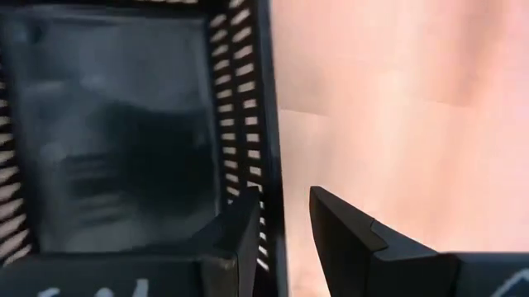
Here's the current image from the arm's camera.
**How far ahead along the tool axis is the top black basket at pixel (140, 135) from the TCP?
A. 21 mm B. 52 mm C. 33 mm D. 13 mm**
C. 33 mm

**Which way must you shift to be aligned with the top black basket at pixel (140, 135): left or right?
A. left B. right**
A. left

